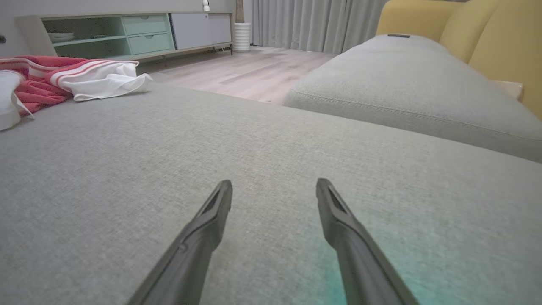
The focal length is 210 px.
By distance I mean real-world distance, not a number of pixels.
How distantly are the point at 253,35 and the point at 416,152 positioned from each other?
429.1 cm

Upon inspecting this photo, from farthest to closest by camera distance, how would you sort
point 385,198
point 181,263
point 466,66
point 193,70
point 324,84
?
point 193,70
point 466,66
point 324,84
point 385,198
point 181,263

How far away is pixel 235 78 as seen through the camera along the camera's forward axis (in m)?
1.890

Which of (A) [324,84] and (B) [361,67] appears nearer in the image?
(A) [324,84]

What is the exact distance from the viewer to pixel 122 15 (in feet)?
5.311

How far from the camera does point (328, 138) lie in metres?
0.201

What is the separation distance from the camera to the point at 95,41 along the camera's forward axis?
1540 millimetres

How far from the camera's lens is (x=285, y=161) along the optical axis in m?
0.161

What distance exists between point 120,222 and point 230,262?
6.9 cm

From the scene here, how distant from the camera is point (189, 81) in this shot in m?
1.810

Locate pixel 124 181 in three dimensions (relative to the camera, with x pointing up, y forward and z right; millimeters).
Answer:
(-8, 142, -101)

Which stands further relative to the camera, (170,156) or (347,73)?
(347,73)

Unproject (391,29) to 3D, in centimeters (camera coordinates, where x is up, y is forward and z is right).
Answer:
(149.2, 216.0, 127.9)

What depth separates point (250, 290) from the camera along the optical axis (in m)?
0.087

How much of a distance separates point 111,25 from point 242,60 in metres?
1.371

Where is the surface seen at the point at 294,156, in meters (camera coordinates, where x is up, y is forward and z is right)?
(0.011, 0.169, 0.018)

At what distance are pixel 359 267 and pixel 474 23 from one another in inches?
66.57

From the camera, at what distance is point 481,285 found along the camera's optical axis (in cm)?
8.8

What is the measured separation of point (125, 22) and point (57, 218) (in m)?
2.249

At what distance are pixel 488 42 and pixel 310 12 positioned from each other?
2.953 metres

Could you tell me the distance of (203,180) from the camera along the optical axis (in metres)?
0.142

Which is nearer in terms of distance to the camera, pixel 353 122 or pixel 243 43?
pixel 353 122

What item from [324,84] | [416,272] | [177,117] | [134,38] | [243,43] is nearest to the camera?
[416,272]
